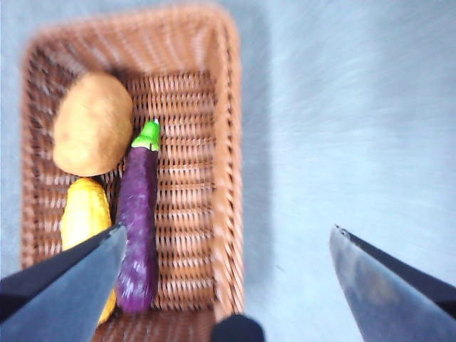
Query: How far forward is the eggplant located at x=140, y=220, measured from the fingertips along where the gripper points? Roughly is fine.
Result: 0.12 metres
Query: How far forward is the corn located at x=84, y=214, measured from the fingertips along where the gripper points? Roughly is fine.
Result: 0.13 metres
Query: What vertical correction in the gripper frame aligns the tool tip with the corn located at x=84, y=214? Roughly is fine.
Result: 0.06 metres down
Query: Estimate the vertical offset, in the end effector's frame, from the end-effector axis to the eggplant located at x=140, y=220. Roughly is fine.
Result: 0.06 metres down
